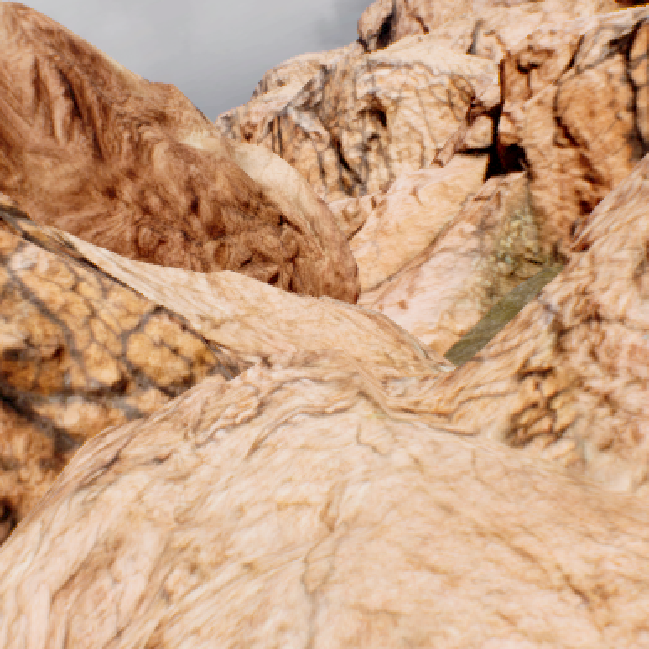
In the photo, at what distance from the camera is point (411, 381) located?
16.8ft

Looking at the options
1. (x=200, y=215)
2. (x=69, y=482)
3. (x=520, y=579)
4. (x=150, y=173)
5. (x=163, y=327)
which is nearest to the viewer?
(x=520, y=579)

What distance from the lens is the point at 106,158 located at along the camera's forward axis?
38.4 feet

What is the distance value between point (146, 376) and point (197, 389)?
6.19 feet

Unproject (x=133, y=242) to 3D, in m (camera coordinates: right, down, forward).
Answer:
(-4.32, -1.88, 11.72)

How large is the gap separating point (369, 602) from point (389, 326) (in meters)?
12.9

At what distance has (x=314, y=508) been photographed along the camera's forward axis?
3.44 metres

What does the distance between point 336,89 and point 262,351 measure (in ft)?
107

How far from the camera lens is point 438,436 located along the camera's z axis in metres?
3.82

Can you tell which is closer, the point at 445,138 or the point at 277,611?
the point at 277,611

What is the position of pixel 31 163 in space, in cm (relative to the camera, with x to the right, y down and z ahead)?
(-605, -332, 1039)

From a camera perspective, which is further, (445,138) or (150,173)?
(445,138)

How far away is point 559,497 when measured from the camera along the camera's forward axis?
10.2 ft

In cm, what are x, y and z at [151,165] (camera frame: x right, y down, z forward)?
(-429, -397, 1267)

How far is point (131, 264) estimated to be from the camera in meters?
11.5

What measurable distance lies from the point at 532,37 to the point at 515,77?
1.71 m

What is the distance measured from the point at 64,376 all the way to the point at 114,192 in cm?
656

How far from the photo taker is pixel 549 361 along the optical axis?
4161mm

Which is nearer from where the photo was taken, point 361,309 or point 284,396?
point 284,396

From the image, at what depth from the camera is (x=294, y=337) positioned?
12257 millimetres

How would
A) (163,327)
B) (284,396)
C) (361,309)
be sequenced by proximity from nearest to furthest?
(284,396)
(163,327)
(361,309)

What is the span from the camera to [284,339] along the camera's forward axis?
39.1ft

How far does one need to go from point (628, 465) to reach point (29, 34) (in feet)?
45.9
